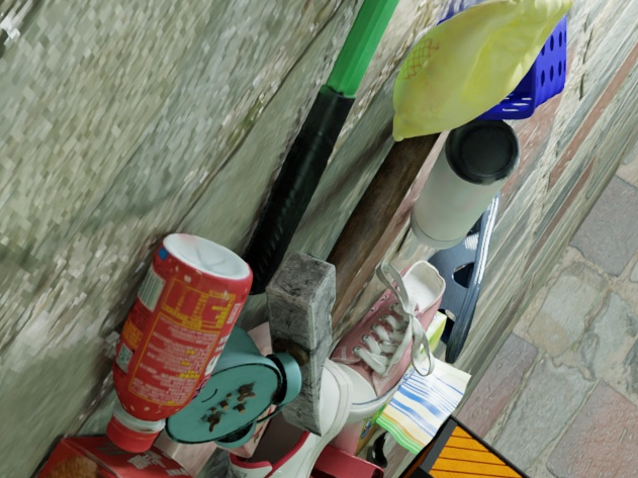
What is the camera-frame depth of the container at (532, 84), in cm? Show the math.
Edges: (565, 15), (477, 118)
Real size parallel to the image plane ≈ 11.7 cm
Size in the image = √((565 - 477)² + (118 - 15)²) = 135 px
Focal length ≈ 930 px
Depth = focal length × real size / size in the image = 930 × 11.7 / 135 = 80.6 cm
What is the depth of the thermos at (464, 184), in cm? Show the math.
Edges: (497, 120), (433, 249)
Real size parallel to the image plane ≈ 13.9 cm
Size in the image = √((497 - 433)² + (249 - 120)²) = 144 px
Depth = focal length × real size / size in the image = 930 × 13.9 / 144 = 89.8 cm
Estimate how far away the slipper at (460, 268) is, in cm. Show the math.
Edges: (491, 202), (455, 362)
Real size parallel to the image plane ≈ 21.7 cm
Size in the image = √((491 - 455)² + (362 - 202)²) = 164 px
Depth = focal length × real size / size in the image = 930 × 21.7 / 164 = 123.1 cm
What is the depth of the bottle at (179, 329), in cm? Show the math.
Edges: (215, 242), (123, 450)
Real size parallel to the image plane ≈ 13.9 cm
Size in the image = √((215 - 123)² + (450 - 242)²) = 227 px
Depth = focal length × real size / size in the image = 930 × 13.9 / 227 = 56.9 cm
